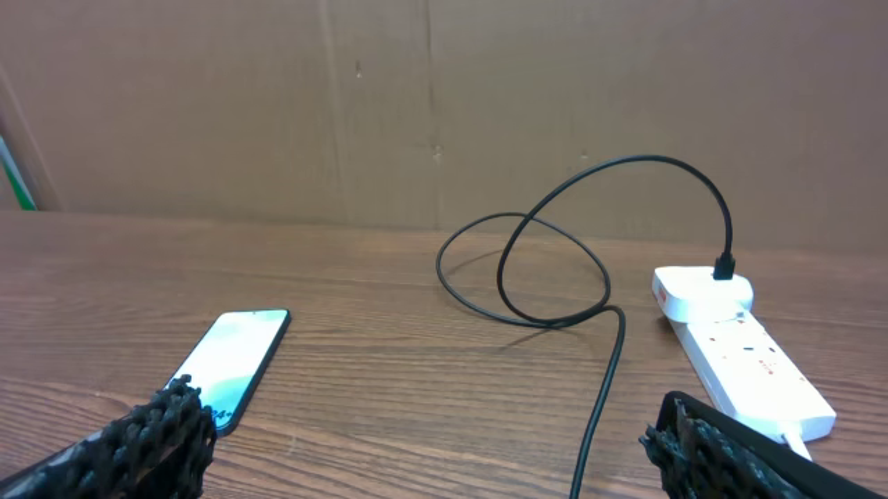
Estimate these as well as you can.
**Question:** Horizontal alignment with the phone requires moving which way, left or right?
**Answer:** Left.

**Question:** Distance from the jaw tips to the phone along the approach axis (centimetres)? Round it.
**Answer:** 24 cm.

